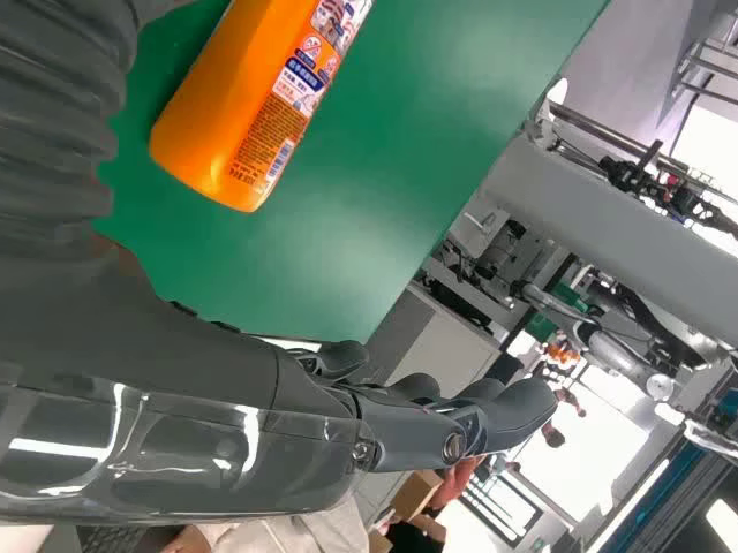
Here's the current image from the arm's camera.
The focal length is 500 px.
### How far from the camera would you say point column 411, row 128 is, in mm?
Roughly 571 millimeters

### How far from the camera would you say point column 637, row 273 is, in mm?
Roughly 1347 millimeters

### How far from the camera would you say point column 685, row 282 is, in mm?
Roughly 1294 millimeters

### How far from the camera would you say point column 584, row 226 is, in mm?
Roughly 1404 millimeters

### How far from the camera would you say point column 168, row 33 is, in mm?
Roughly 310 millimeters

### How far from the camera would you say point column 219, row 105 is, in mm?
Roughly 311 millimeters

